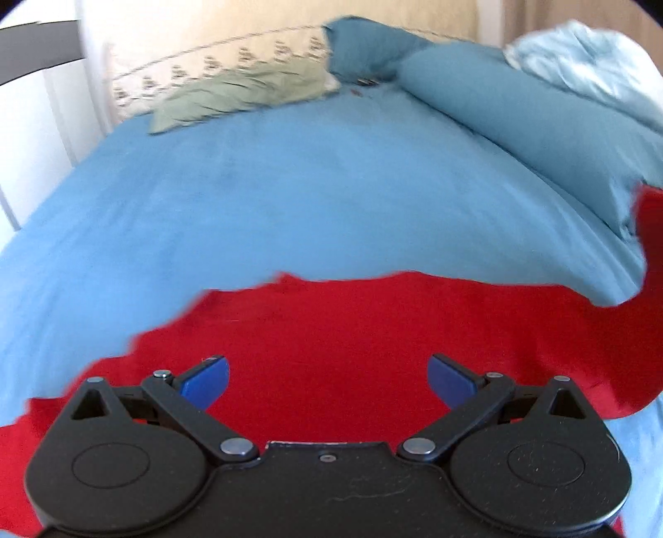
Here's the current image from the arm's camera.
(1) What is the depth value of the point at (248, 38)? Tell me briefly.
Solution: The point at (248, 38) appears at a camera distance of 0.998 metres.
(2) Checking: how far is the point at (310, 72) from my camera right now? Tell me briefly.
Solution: The point at (310, 72) is at a depth of 0.880 metres.
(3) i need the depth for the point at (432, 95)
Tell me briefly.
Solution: In camera coordinates, the point at (432, 95) has a depth of 0.713 metres.
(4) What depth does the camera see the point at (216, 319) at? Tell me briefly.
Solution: From where the picture was taken, the point at (216, 319) is about 0.280 metres away.
